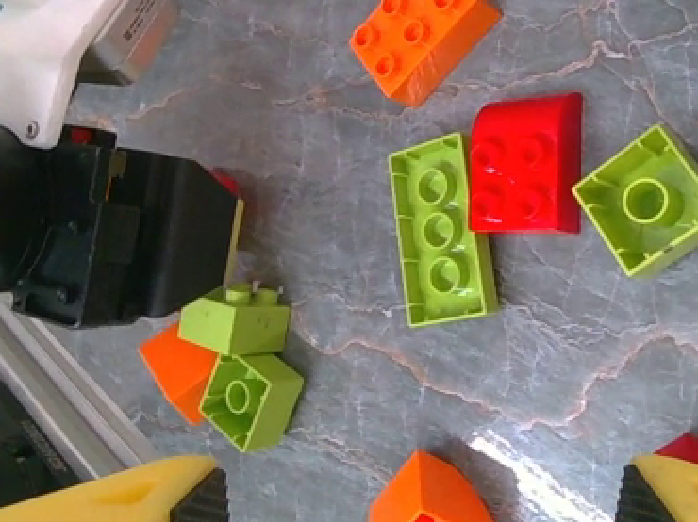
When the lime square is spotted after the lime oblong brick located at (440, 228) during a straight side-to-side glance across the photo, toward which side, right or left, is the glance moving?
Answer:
right
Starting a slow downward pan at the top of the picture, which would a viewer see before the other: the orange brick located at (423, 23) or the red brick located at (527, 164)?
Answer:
the orange brick
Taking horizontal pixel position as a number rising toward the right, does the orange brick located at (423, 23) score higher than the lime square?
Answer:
no
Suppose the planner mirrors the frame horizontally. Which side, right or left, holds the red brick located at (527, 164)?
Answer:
left
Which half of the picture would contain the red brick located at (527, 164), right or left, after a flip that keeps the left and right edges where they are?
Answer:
right
